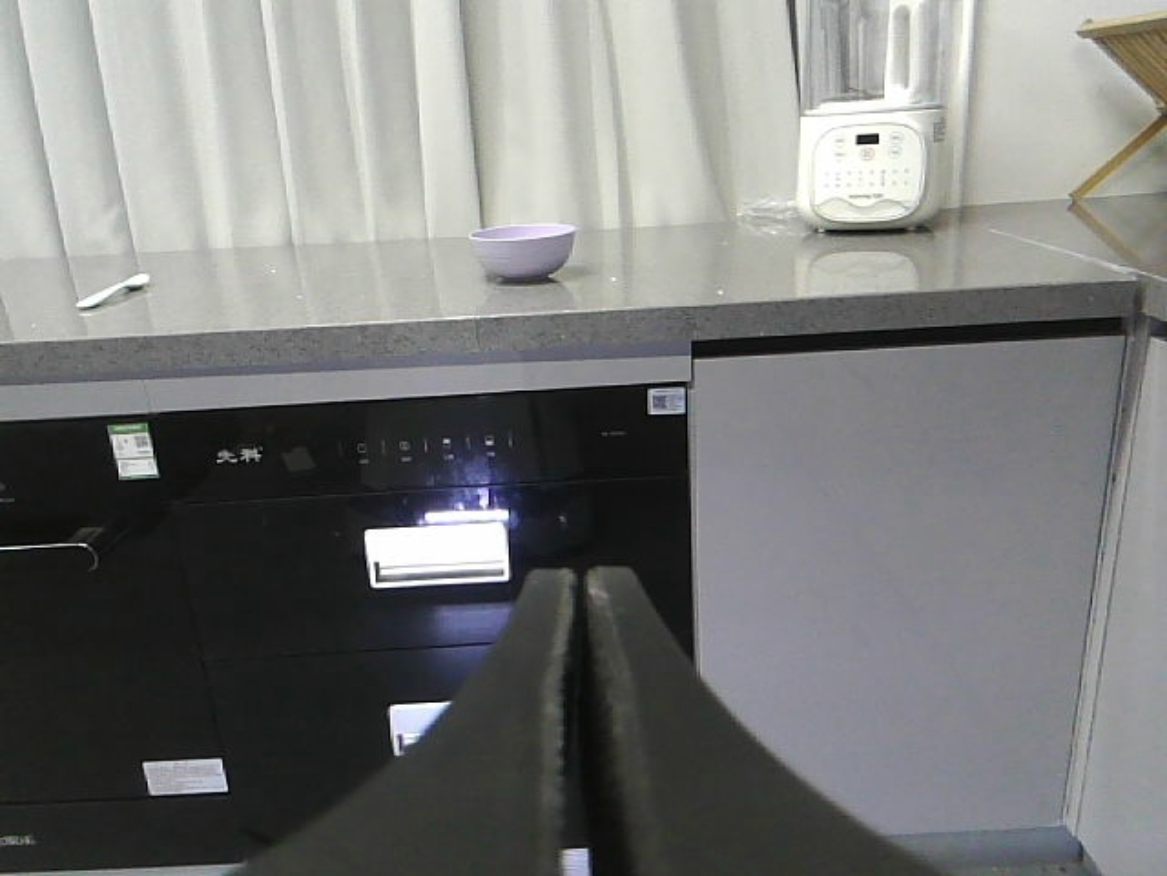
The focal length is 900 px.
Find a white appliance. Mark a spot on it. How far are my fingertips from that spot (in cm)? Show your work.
Where the fingertips would meet: at (584, 635), depth ≈ 12.0 cm
White appliance: at (872, 55), depth ≈ 130.6 cm
Forward = object depth − fingertip depth = 130.6 − 12.0 = 118.6 cm
Right of the fingertips ≈ 41.3 cm
Down from the fingertips ≈ -53.6 cm
Straight-line distance = √(forward² + right² + down²) = √(118.6² + 41.3² + (-53.6)²) = 136.5 cm
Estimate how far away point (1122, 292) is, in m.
0.93
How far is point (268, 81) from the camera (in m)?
1.48
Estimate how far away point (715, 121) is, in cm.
151.1
